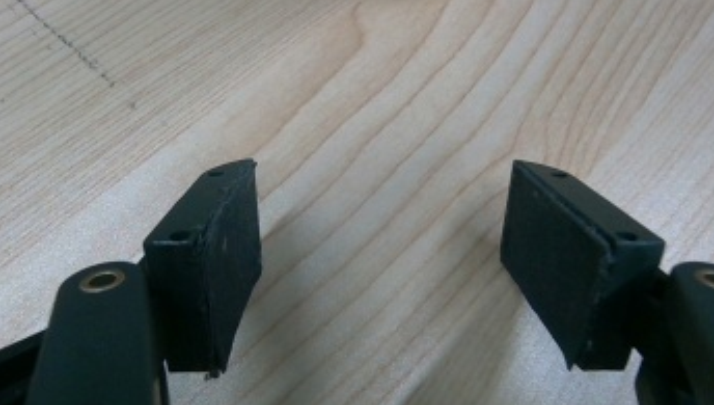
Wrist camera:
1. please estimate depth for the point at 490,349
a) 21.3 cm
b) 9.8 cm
b)
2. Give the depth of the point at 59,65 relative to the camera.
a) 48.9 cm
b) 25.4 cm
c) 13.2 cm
c)
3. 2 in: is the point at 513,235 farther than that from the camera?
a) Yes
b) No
a)
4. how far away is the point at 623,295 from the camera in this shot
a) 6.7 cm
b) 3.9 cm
a)
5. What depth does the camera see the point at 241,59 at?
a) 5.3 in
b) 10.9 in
a)
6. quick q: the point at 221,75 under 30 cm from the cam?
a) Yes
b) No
a)
